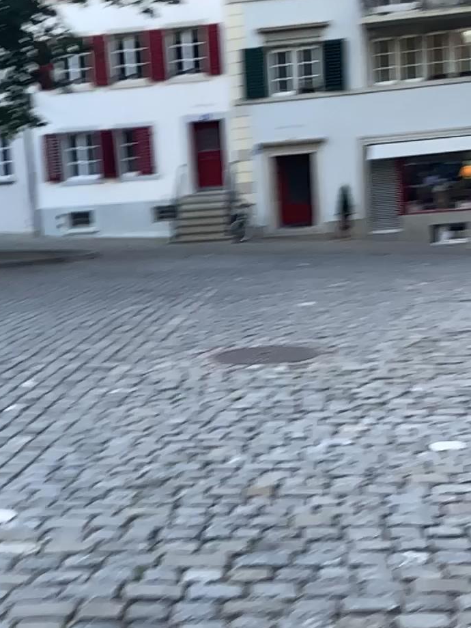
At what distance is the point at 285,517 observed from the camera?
414 centimetres

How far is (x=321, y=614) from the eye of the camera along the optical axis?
3.21 meters

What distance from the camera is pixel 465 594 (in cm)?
331

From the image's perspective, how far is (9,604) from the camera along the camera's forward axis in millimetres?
3378

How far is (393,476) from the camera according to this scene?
181 inches

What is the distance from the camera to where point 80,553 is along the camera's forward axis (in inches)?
151

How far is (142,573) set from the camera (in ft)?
11.8
